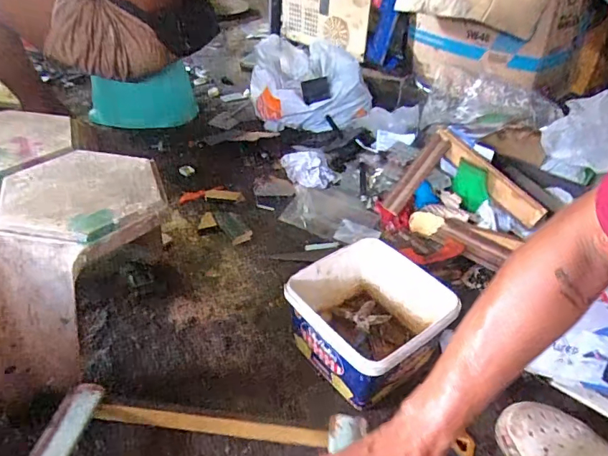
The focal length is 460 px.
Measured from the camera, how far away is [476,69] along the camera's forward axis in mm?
1075

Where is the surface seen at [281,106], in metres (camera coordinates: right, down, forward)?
(-0.060, -0.325, 1.231)

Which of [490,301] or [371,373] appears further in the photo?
[371,373]

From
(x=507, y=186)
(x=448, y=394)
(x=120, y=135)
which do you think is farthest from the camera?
(x=120, y=135)

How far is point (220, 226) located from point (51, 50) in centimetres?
57.2

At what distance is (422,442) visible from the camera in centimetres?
43.4

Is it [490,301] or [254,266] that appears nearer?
[490,301]

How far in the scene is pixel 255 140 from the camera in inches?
49.75

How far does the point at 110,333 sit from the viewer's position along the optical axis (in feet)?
2.338

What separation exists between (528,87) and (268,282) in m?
0.728

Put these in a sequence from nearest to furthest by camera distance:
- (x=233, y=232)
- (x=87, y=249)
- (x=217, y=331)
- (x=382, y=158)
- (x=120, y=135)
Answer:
(x=87, y=249)
(x=217, y=331)
(x=233, y=232)
(x=382, y=158)
(x=120, y=135)

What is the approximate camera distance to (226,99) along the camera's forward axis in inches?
61.75

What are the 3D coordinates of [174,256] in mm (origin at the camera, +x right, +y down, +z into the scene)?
(-249, 54, 886)

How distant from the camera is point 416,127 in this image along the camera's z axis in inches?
43.69

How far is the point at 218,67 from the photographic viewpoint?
6.005 ft

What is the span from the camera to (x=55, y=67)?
1.312 meters

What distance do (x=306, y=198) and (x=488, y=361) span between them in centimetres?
64.3

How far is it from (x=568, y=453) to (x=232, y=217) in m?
0.711

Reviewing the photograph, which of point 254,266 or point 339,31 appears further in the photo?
point 339,31

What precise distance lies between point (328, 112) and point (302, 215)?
39.6cm

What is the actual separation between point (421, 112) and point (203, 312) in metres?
0.698

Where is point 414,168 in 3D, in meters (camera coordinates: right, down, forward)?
(0.230, -0.123, 0.958)

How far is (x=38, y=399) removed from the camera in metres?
0.593
